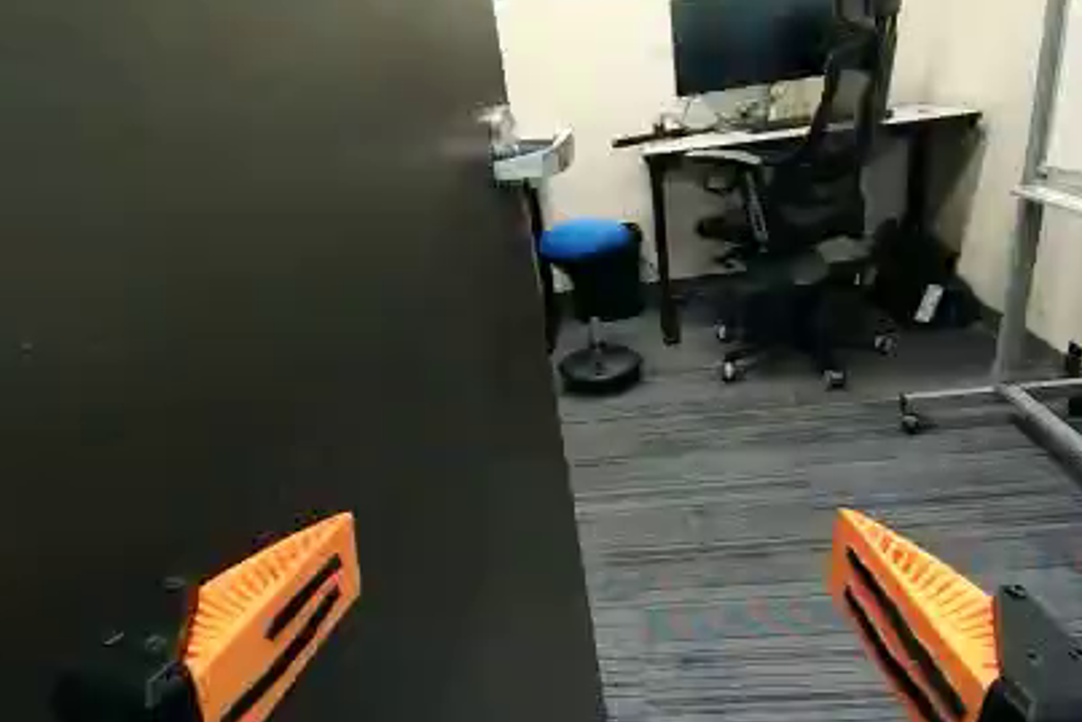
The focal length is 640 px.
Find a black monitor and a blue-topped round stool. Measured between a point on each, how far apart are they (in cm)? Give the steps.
Black monitor: at (753, 36), depth ~ 247.3 cm
Blue-topped round stool: at (597, 250), depth ~ 215.3 cm
Offset across the image ~ 109.0 cm
Depth offset = 247.3 - 215.3 = 32.0 cm
Total distance = sqrt(offset across the image**2 + depth offset**2) = sqrt(109.0**2 + 32.0**2) = 113.6 cm
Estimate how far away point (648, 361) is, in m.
2.602
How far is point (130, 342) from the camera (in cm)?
18.5
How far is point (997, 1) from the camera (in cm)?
214.4
